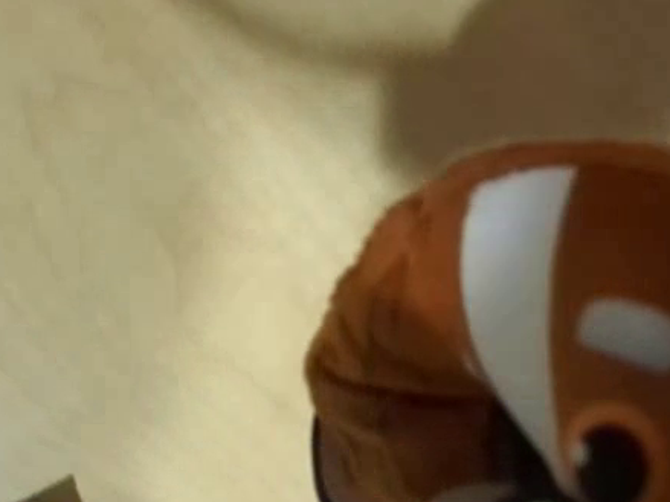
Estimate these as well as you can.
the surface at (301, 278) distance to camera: 31.0 cm.
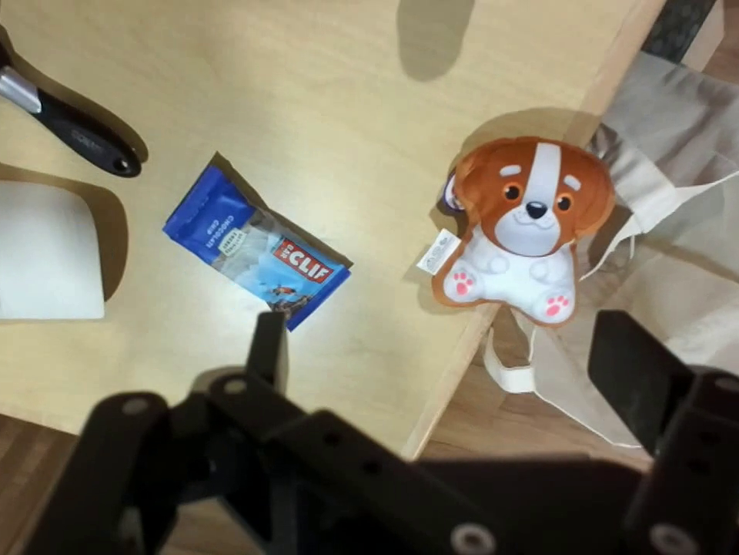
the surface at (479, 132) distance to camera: 41.7 cm.
